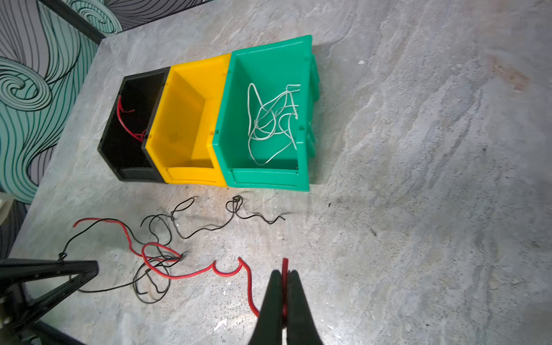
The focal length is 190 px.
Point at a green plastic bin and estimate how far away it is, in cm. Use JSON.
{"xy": [277, 65], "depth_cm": 28.4}
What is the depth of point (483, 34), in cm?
25.4
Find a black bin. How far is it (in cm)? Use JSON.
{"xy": [123, 152], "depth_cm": 35.9}
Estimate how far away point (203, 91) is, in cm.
36.6
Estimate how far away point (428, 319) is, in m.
0.195
